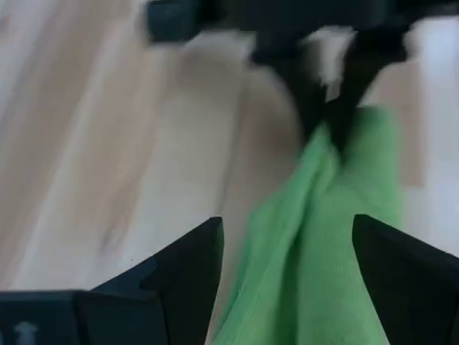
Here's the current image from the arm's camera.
1. which way to nudge the arm for the lime green towel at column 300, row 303, left or right
[1] left [2] right
[2]
2. Estimate how much forward motion is left before the fingertips draw level with the lime green towel.
[1] 35 mm [2] 3 mm [3] 7 mm [4] 16 mm
[1]
3. Along the gripper frame's vertical axis, how far is the lime green towel from where the gripper points?
[1] 64 mm down [2] 64 mm up
[1]
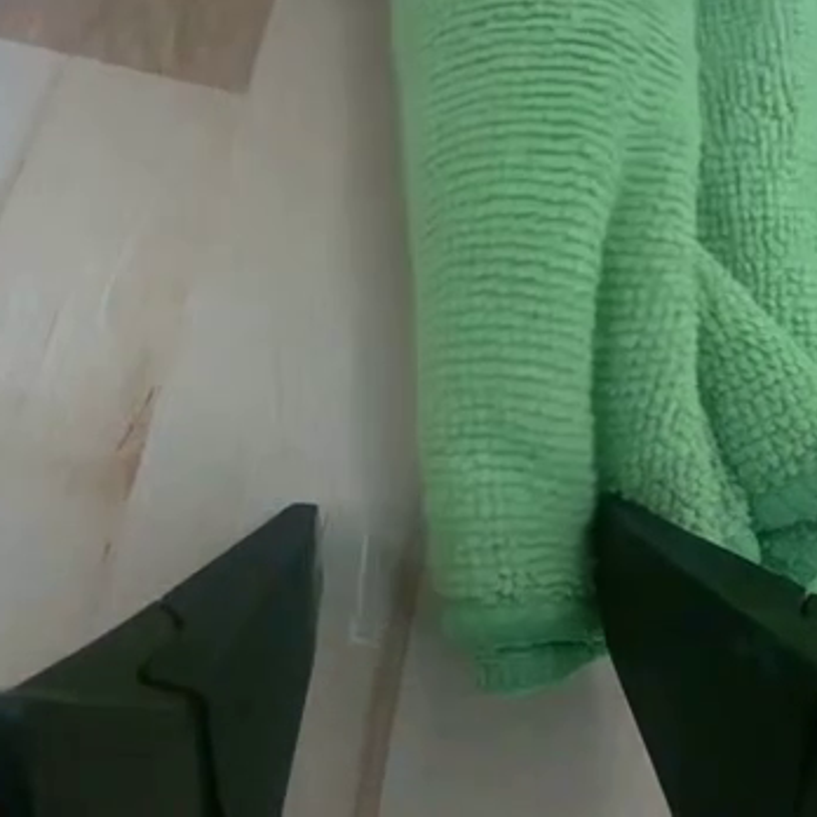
4. which way to nudge the arm for the green towel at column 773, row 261, left or right
[1] left [2] right
[2]
5. Estimate how much forward motion is left before the fingertips draw level with the green towel.
[1] 31 mm [2] 14 mm [3] 68 mm
[2]
6. Along the gripper frame's vertical axis, how far is the green towel from where the gripper points?
[1] 36 mm up [2] 36 mm down
[1]
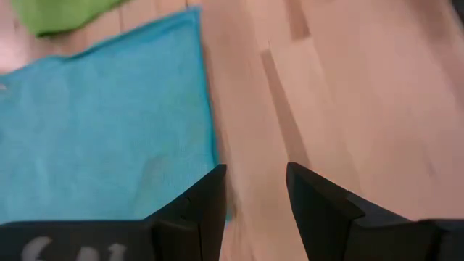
7. which way to nudge the arm for the lime green towel at column 48, row 17, left or right
[1] right [2] left
[2]
8. Estimate how much forward motion is left before the fingertips draw level with the blue towel at column 109, row 146.
[1] 101 mm [2] 22 mm [3] 10 mm [4] 47 mm
[1]
9. Along the gripper frame's vertical axis, how far is the lime green towel at column 48, row 17 from where the gripper points?
[1] 89 mm down [2] 89 mm up
[2]
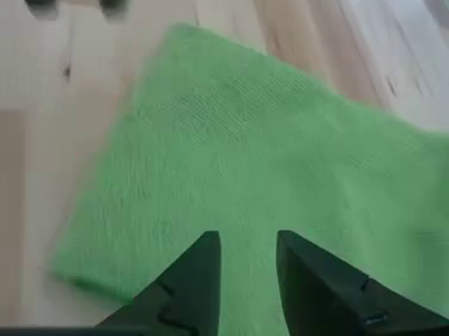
10. Estimate how much forward motion is left before the fingertips draw level with the lime green towel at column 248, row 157.
[1] 98 mm [2] 50 mm
[1]
